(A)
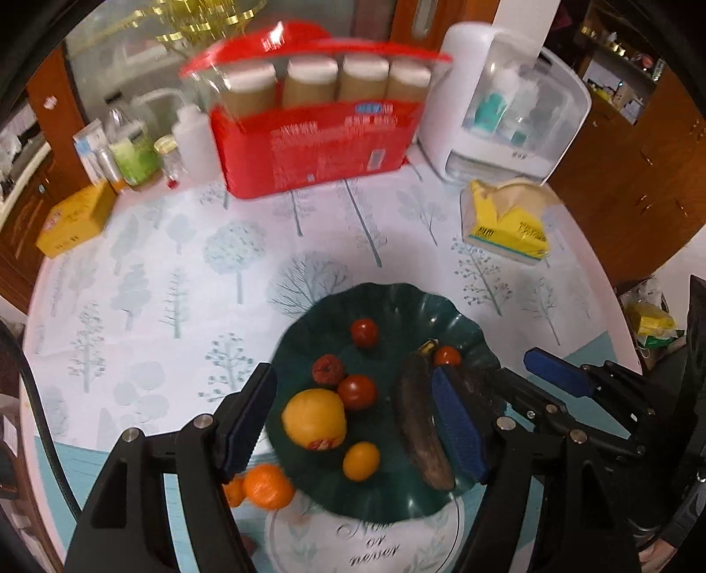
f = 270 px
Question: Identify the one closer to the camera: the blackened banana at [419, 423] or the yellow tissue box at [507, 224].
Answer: blackened banana

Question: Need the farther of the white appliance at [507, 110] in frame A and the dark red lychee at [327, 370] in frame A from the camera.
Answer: white appliance

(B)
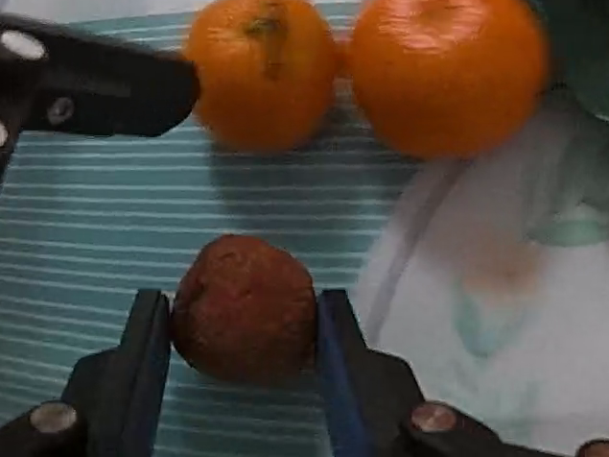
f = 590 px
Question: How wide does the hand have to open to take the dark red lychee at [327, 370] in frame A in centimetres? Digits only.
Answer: 2.9

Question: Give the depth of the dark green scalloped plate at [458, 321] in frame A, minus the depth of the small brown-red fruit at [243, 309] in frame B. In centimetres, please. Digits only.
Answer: 17.0

